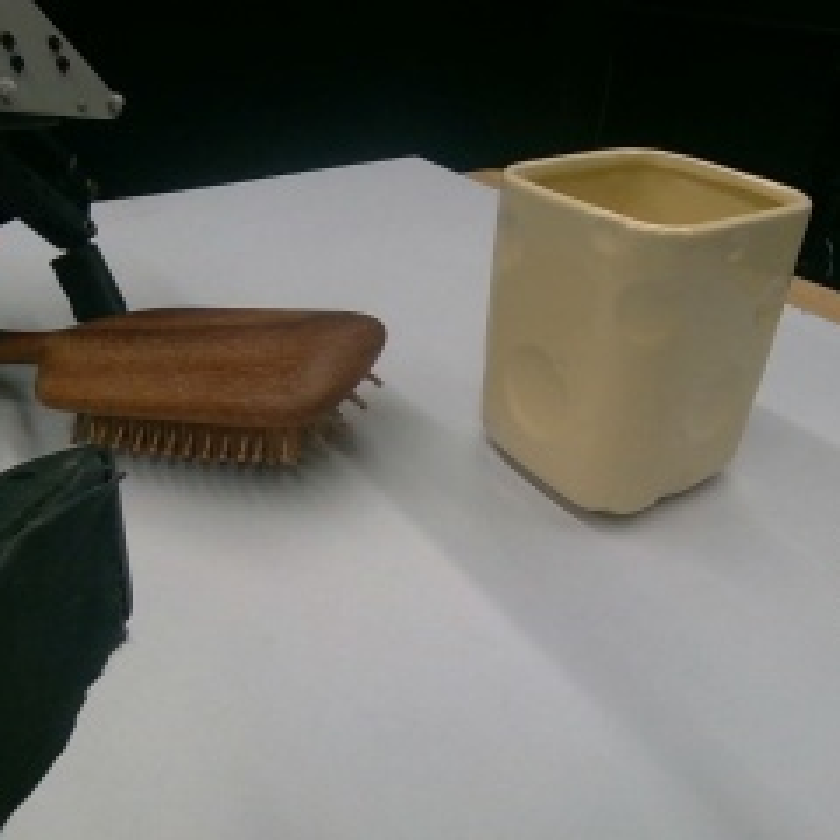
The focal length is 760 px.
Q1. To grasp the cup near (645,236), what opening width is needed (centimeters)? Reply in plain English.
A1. The breadth of the cup near (645,236) is about 9.9 cm.

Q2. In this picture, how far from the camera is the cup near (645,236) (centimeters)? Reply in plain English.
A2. The cup near (645,236) is at a depth of 21.1 cm.

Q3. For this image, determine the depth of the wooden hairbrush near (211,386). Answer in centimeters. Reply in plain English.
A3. Seen from the camera, the wooden hairbrush near (211,386) lies at a depth of 25.7 cm.

